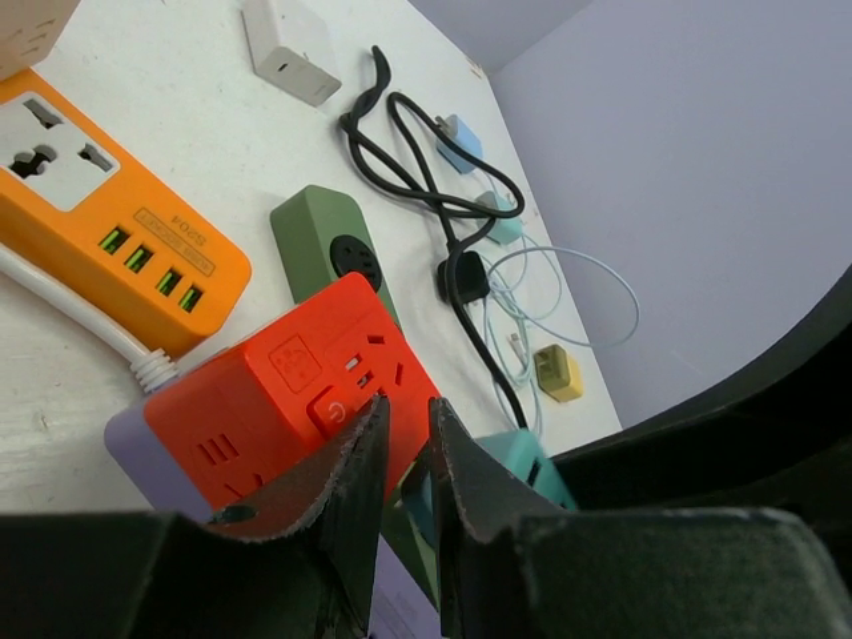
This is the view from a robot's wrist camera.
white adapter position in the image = x=290, y=53
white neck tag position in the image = white neck tag not visible
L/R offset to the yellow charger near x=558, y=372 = 5 in right
